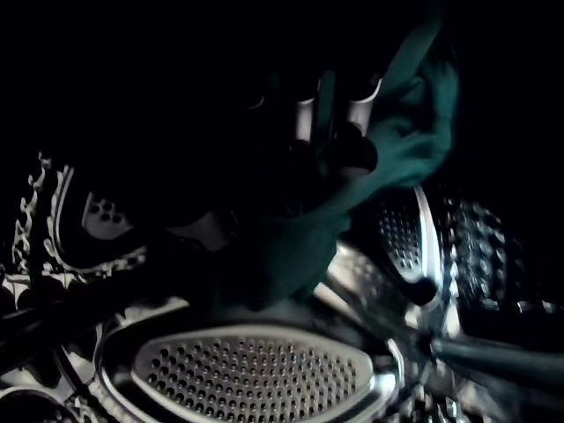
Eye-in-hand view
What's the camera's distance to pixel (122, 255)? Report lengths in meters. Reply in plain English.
The distance between the lens and pixel (122, 255) is 0.10 m.
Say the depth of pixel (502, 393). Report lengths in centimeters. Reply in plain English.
Measured from the camera, pixel (502, 393) is 10 cm away.
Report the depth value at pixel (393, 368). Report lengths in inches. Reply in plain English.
Pixel (393, 368) has a depth from the camera of 5 in.
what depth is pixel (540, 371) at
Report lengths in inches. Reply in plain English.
Along the camera's viewing axis, pixel (540, 371) is 3 in out.
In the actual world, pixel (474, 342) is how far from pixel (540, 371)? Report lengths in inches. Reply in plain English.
In the real scene, pixel (474, 342) and pixel (540, 371) are separated by 1 in, point to point.
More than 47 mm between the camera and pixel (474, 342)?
yes
